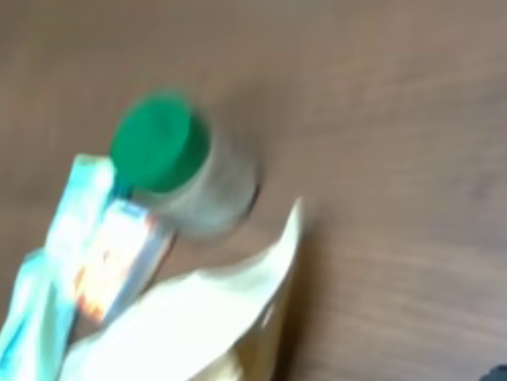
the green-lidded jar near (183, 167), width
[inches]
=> 2.6 in
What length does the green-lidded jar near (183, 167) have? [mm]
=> I'd put the green-lidded jar near (183, 167) at 102 mm.
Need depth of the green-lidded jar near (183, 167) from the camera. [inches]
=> 15.6 in or so.
